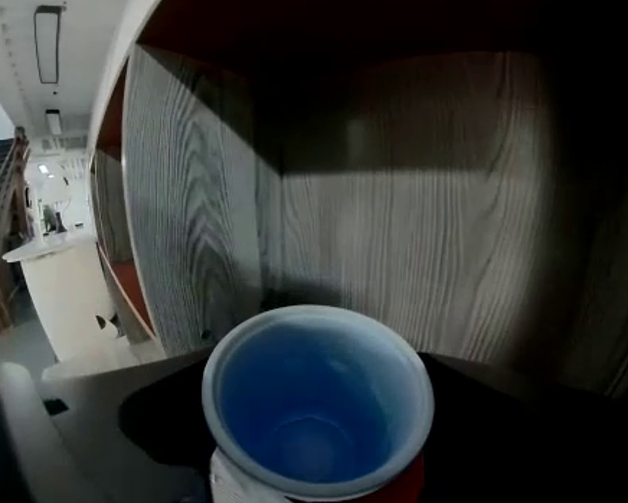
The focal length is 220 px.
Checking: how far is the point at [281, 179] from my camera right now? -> 0.206 m.
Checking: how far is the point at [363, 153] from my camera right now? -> 0.152 m.
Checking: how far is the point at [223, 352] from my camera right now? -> 0.076 m.
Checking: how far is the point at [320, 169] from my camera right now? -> 0.178 m.
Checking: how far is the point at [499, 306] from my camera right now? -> 0.118 m.
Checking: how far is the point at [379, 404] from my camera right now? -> 0.093 m.
